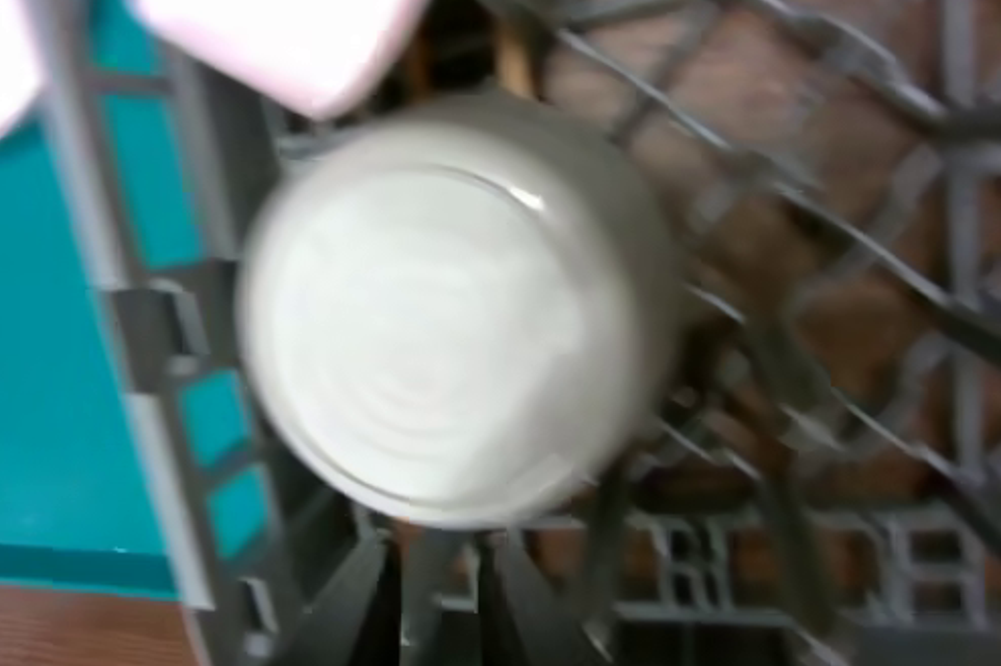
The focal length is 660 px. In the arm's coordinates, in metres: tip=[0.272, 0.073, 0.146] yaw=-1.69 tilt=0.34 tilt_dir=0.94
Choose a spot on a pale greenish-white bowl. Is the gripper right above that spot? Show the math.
Pale greenish-white bowl: at (452, 310)
Where the gripper would land: (513, 417)
Error right in the image ≈ -0.016 m
Error up in the image ≈ 0.022 m
Image right, in the arm's axes = (cos(yaw), sin(yaw)) = (cos(-1.69), sin(-1.69)) = (-0.119, -0.993)
Image up, in the arm's axes = (-sin(yaw), cos(yaw)) = (0.993, -0.119)
Move = error right * image right + error up * image up = -0.016 * (-0.119, -0.993) + 0.022 * (0.993, -0.119) = (0.024, 0.013) m
Goal = tip + move = (0.272, 0.073) + (0.024, 0.013) = (0.296, 0.086) m
Distance to move = sqrt(0.024^2 + 0.013^2) = 0.027 m
Lined up (within 0.02 m)? 0.027 >= 0.02, so no
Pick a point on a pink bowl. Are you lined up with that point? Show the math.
Pink bowl: at (282, 29)
Where the gripper would land: (513, 417)
Error right in the image ≈ -0.055 m
Error up in the image ≈ 0.084 m
Image right, in the arm's axes = (cos(yaw), sin(yaw)) = (cos(-1.69), sin(-1.69)) = (-0.119, -0.993)
Image up, in the arm's axes = (-sin(yaw), cos(yaw)) = (0.993, -0.119)
Move = error right * image right + error up * image up = -0.055 * (-0.119, -0.993) + 0.084 * (0.993, -0.119) = (0.090, 0.045) m
Goal = tip + move = (0.272, 0.073) + (0.090, 0.045) = (0.362, 0.118) m
Distance to move = sqrt(0.090^2 + 0.045^2) = 0.101 m
Lined up (within 0.02 m)? 0.101 >= 0.02, so no
